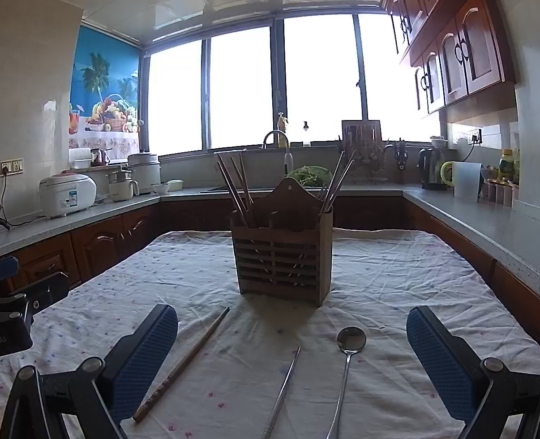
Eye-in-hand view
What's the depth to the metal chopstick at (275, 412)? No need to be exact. 204 mm
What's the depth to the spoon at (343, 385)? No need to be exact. 230 mm
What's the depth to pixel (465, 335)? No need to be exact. 259 mm
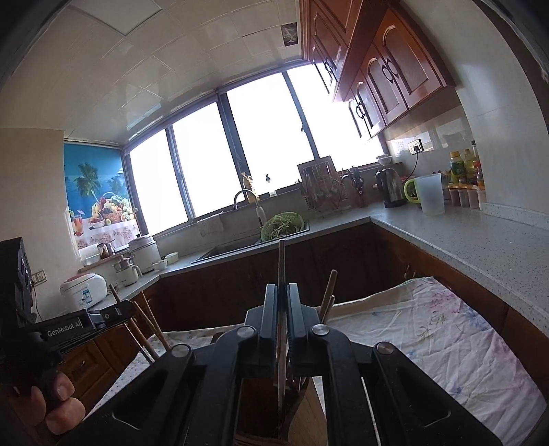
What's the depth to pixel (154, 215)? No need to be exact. 2066 mm
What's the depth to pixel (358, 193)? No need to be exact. 1405 mm
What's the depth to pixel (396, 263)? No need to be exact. 820 mm
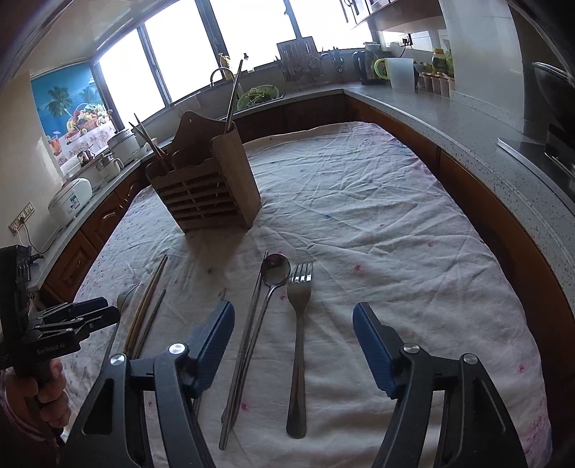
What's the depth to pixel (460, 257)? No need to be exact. 183 mm
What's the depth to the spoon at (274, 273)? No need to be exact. 231 mm
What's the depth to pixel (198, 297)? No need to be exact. 247 mm
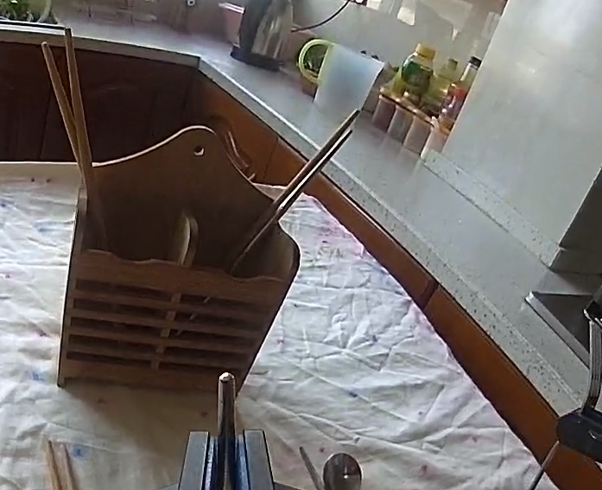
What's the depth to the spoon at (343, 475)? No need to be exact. 364 mm
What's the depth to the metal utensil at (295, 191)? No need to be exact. 389 mm
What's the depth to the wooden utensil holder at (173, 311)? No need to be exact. 343 mm
